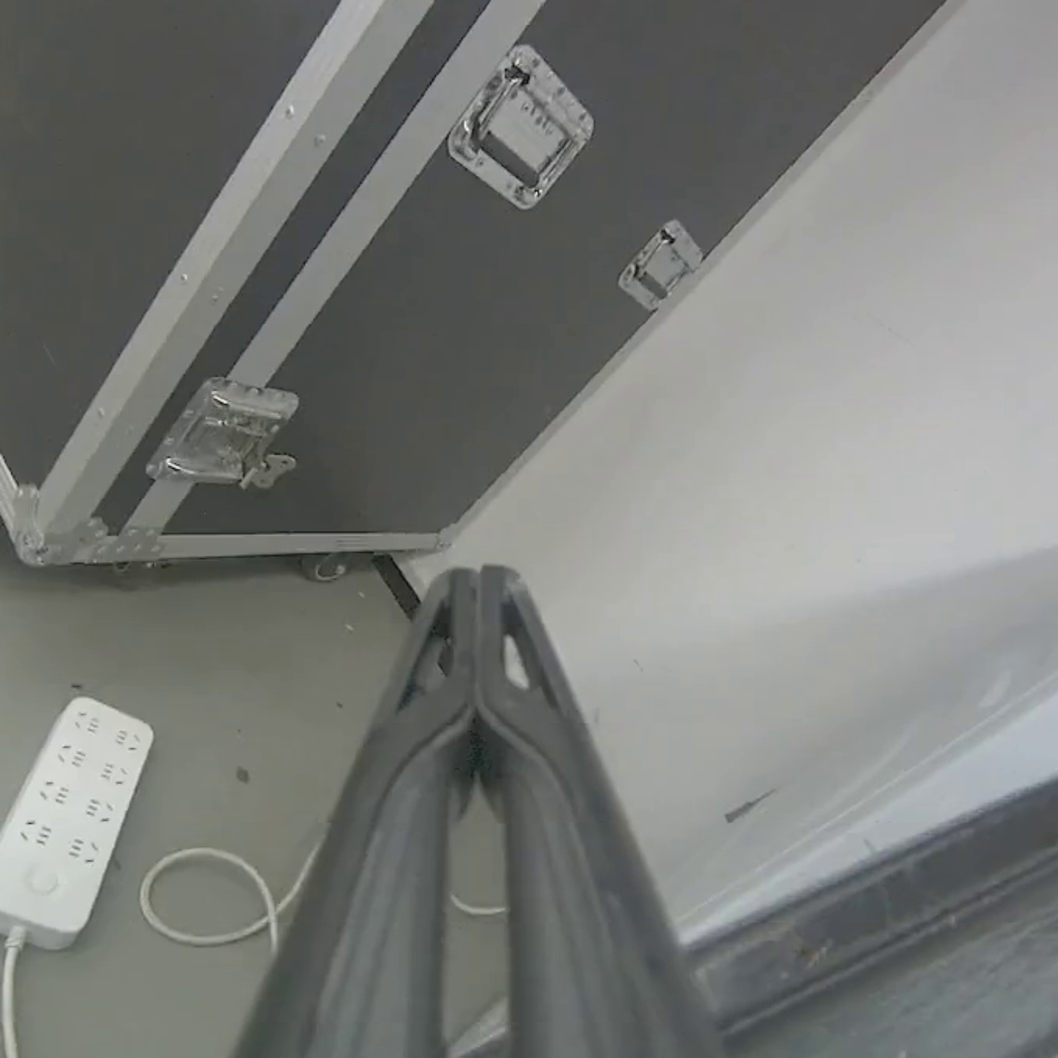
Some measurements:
The estimated depth of the black flight case from the camera is 0.67 meters.
A gripper closing on the white power strip needs an opening of about 0.10 meters.
From where the picture was taken, the white power strip is about 0.70 meters away.
